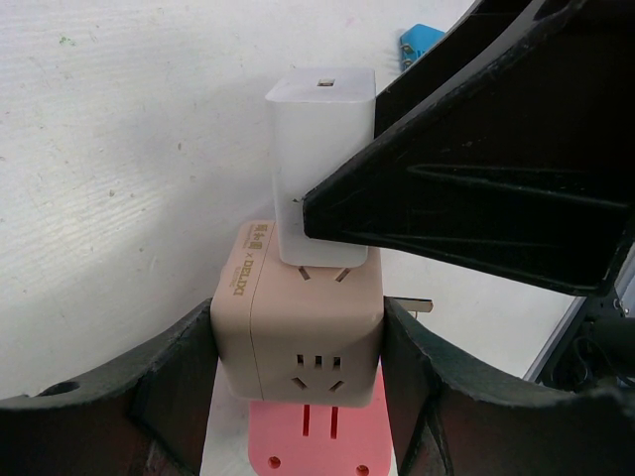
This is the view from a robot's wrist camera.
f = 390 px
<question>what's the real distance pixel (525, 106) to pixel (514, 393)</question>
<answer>0.061 m</answer>
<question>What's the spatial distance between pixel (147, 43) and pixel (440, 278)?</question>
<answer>0.261 m</answer>
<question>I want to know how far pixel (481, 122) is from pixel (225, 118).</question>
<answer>0.173 m</answer>
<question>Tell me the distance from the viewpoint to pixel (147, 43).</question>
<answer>0.206 m</answer>
